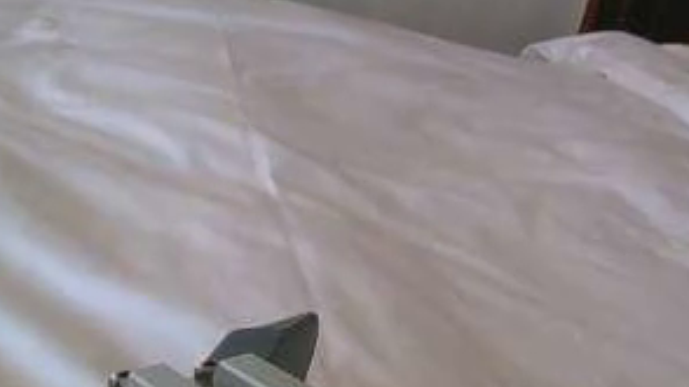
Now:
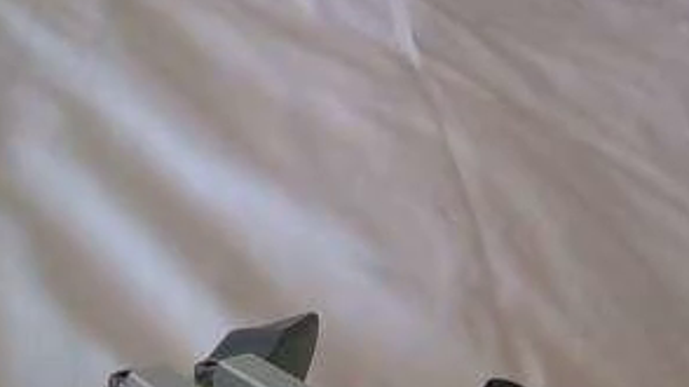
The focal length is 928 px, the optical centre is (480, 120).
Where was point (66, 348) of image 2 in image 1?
out of view
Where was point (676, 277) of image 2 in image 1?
[491, 338]
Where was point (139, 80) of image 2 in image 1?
[28, 224]
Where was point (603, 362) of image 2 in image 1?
out of view
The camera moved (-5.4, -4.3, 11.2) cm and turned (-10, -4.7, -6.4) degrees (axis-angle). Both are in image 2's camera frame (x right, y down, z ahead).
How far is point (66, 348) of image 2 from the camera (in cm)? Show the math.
In image 1: out of view, so can't triangulate
Depth by eye ~ 29.0 cm
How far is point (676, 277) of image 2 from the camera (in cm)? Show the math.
In image 1: (491, 338)
Lens distortion: small
Corrected for the turn = (491, 338) rotated by (10, 4.7, 6.4) degrees = (551, 177)
Parallax in x = 551 - 676 = -125 px
Pixels from centre = 551 - 480 = 71 px
Depth = (focal length * move right - pixels from centre * move ahead) / parallax = (928 * (-5.4) - 71 * 11.2) / (-125) = (-5011.2 - 795.2) / (-125) = -5806.4 / (-125) = 46.5 cm
